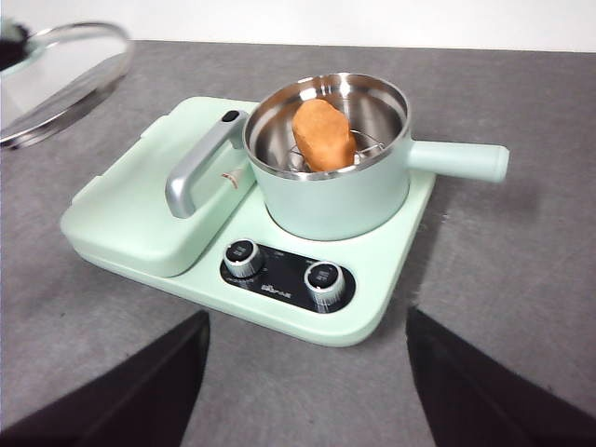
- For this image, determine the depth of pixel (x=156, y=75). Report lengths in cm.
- 85cm
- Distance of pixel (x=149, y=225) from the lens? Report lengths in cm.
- 41cm
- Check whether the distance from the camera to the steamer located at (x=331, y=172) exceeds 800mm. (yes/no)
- no
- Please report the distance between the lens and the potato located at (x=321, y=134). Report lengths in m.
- 0.39m
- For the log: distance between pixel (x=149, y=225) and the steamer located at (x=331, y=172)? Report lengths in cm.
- 19cm
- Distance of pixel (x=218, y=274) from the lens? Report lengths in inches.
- 16in
